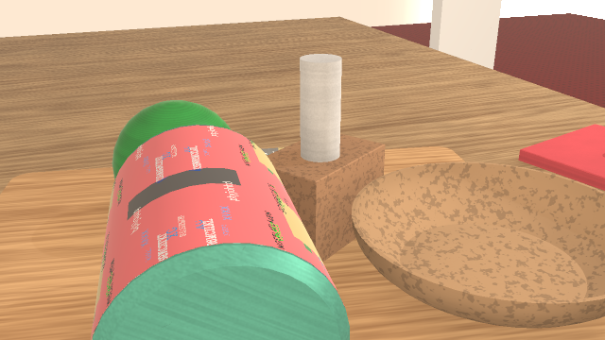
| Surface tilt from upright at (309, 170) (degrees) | 90 |
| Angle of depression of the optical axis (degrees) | 23 |
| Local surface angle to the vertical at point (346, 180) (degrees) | 0 |
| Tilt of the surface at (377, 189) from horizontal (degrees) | 78 |
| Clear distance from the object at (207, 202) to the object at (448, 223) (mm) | 26 |
